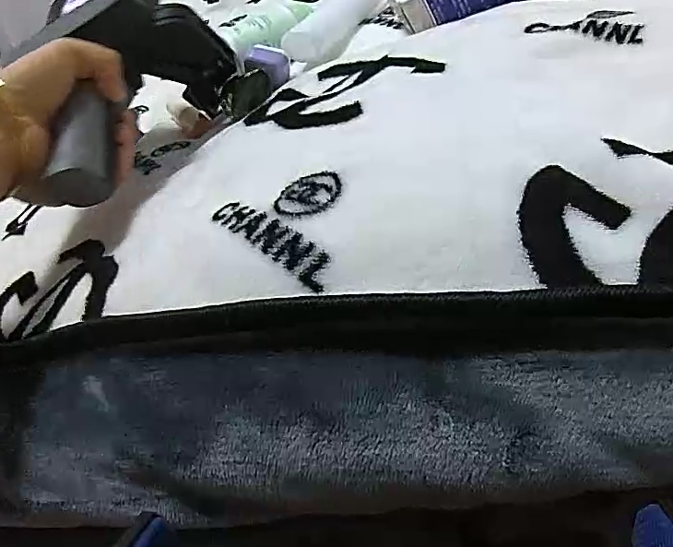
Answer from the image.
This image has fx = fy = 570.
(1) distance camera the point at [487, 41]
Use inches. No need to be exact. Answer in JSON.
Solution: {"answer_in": 10}
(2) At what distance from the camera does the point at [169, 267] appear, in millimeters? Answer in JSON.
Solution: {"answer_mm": 209}
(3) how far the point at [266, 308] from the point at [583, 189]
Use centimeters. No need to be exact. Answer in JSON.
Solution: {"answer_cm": 10}
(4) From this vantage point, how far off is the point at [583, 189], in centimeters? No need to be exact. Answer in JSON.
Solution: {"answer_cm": 16}
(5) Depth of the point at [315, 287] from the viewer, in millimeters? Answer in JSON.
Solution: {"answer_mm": 169}
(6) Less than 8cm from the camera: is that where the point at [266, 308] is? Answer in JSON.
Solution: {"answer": false}
